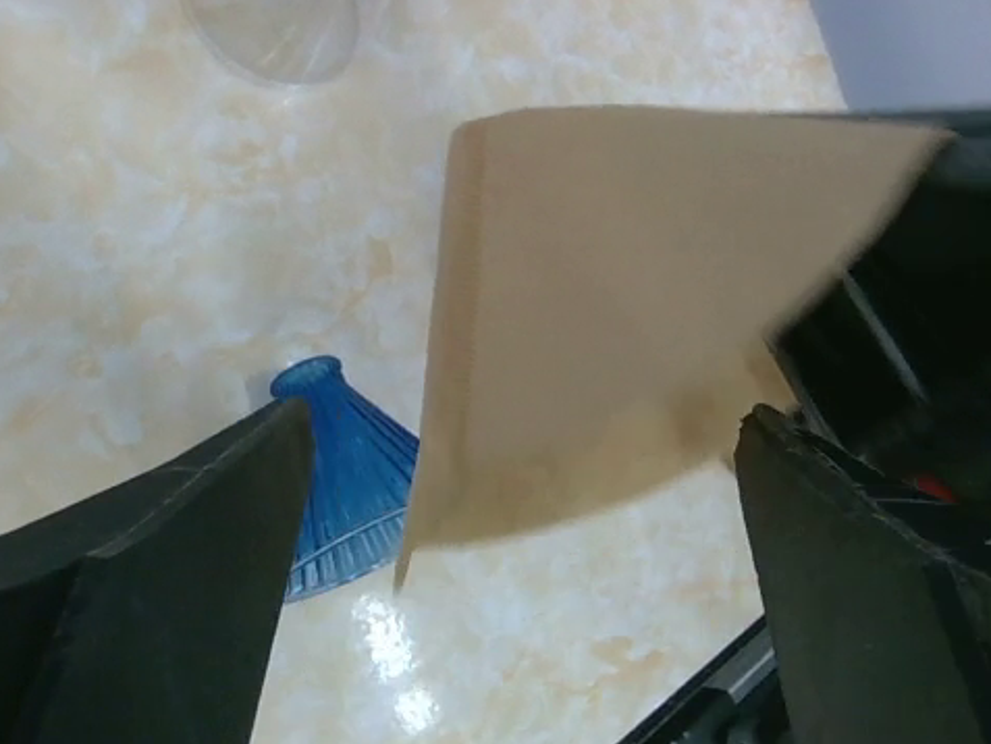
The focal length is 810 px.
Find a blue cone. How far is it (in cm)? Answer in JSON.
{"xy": [366, 454], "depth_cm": 32.9}
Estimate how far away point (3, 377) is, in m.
0.297
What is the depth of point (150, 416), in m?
0.323
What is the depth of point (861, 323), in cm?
15.0
